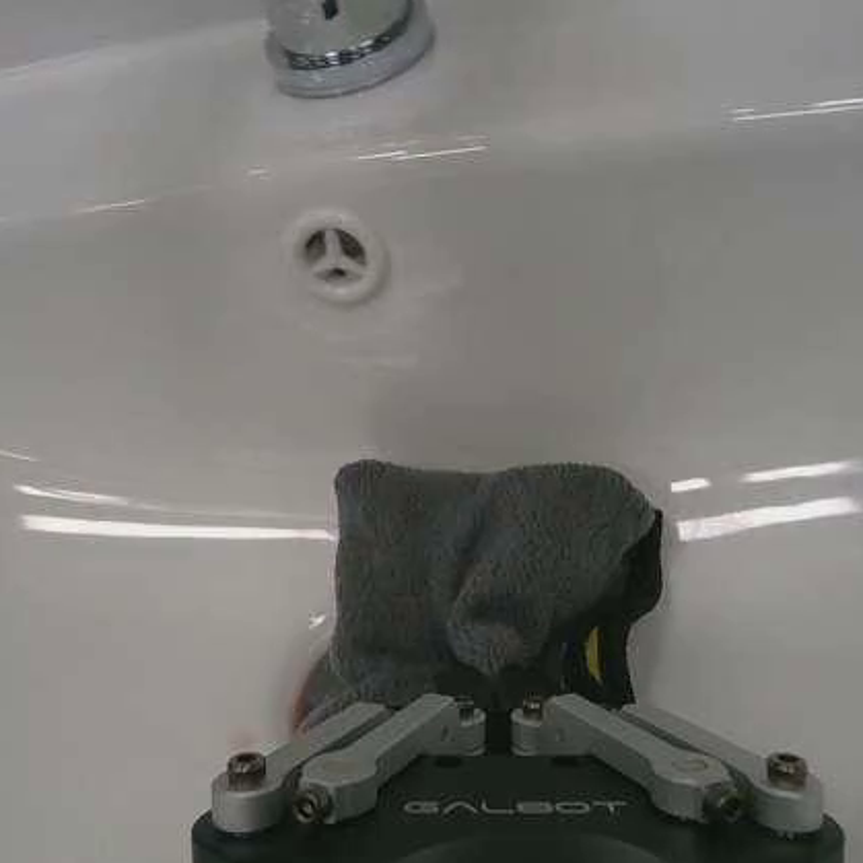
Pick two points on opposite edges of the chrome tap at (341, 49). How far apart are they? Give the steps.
Physical span ≈ 4.6 cm
Opposite edges: (266, 49), (427, 49)
Apparent span = 427 - 266 = 161 px
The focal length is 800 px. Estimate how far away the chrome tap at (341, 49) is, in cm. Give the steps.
Distance from the camera = focal length * physical span / apparent span = 800 * 4.6 / 161 = 22.9 cm
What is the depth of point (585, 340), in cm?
21.7
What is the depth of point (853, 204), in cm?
18.2
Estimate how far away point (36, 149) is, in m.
0.252
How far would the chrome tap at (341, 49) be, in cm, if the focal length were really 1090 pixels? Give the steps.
Distance from the camera = focal length * physical span / apparent span = 1090 * 4.6 / 161 = 31.1 cm
